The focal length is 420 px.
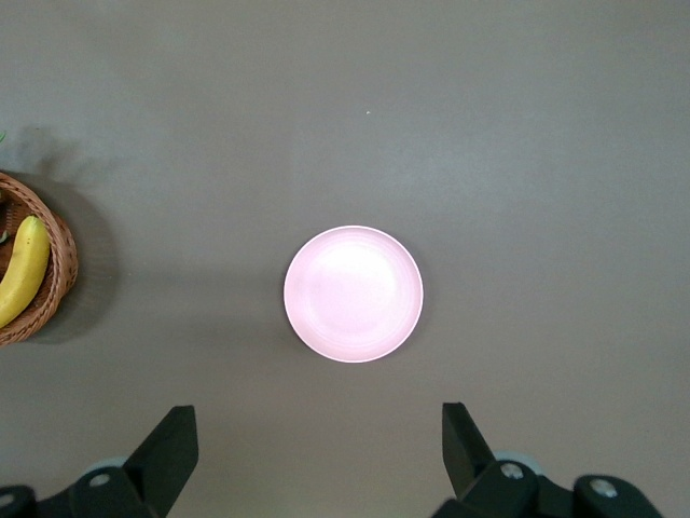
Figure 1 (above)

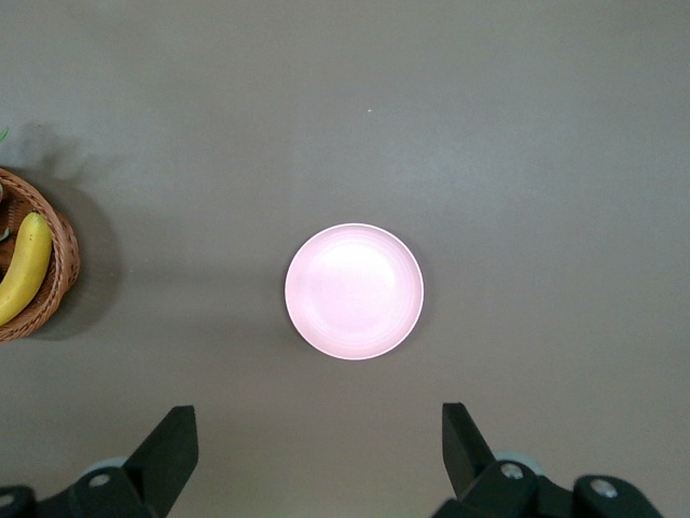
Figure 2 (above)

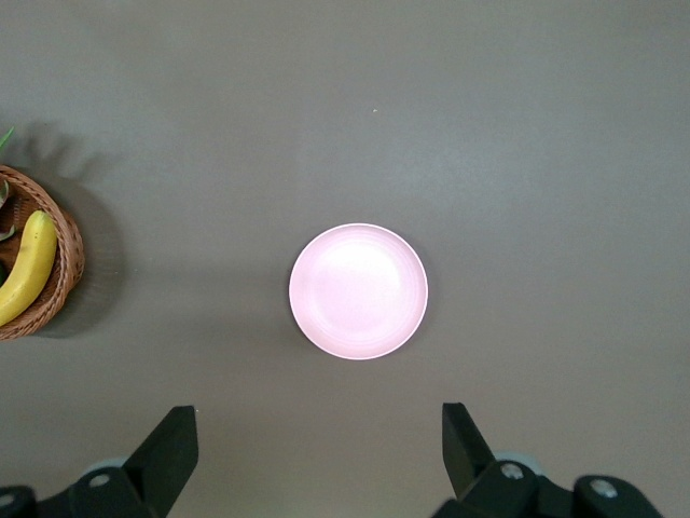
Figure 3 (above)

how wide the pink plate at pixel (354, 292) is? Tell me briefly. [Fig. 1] Approximately 197 mm.
